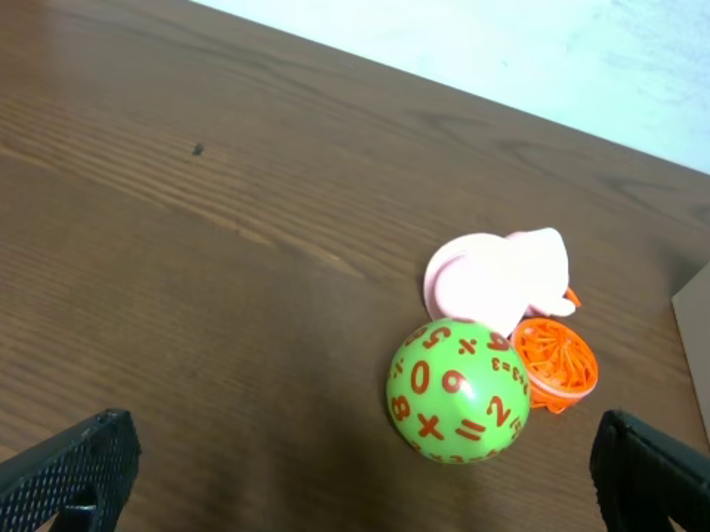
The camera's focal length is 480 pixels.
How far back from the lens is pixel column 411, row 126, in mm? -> It's about 476 mm away.
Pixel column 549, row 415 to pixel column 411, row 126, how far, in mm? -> Around 308 mm, point to point.
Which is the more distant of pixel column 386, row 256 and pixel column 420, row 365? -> The farther one is pixel column 386, row 256.
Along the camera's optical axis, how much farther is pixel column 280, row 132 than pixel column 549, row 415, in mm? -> Close to 145 mm.
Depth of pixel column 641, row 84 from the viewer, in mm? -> Roughly 518 mm from the viewpoint.
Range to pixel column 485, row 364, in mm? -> 202 mm from the camera.
